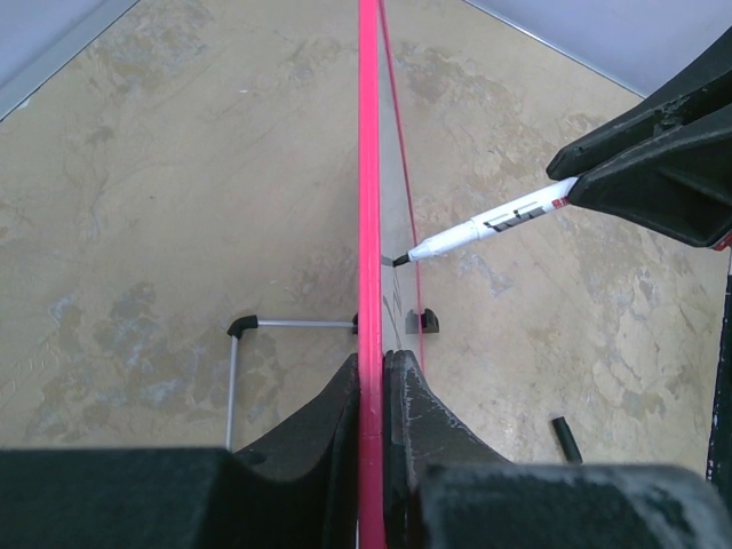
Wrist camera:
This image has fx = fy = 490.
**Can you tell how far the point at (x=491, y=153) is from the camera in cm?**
52.9

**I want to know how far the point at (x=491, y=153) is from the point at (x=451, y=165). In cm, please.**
5.3

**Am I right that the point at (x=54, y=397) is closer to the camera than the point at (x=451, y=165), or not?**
yes

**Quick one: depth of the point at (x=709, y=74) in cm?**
18.8

